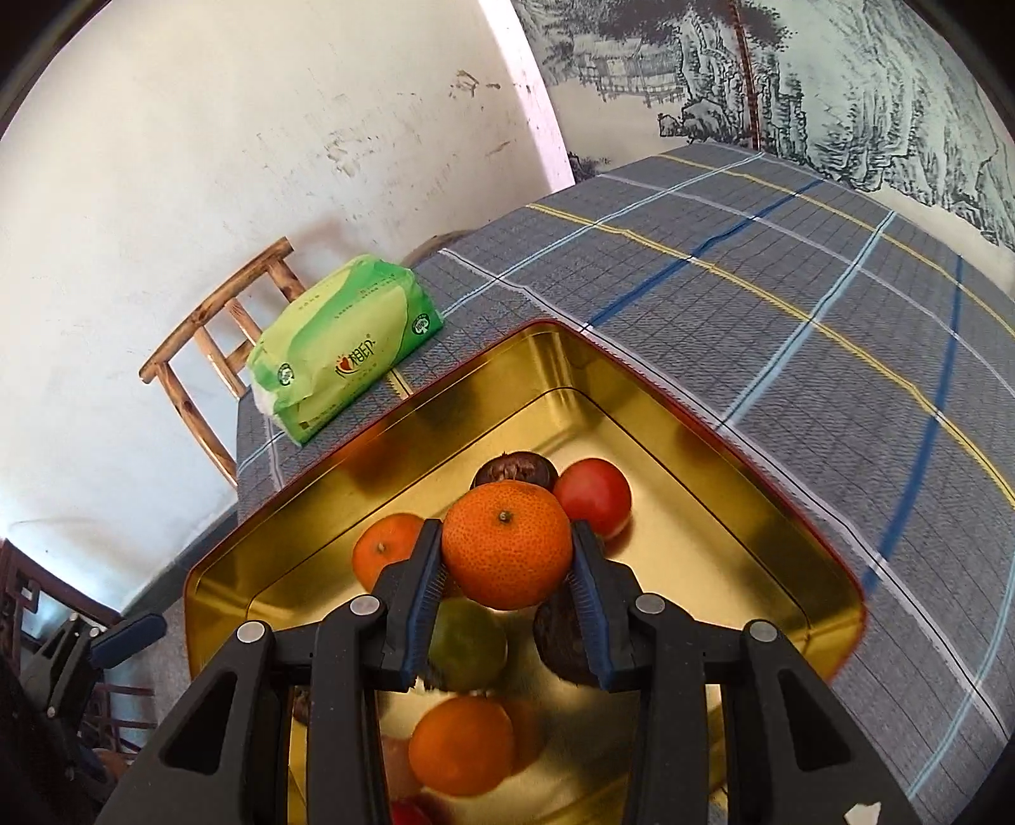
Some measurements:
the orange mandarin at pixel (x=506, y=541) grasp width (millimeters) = 36
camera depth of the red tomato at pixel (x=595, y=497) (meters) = 0.135
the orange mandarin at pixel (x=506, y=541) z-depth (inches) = 3.9
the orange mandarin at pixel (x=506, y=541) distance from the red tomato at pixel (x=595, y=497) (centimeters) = 4.9
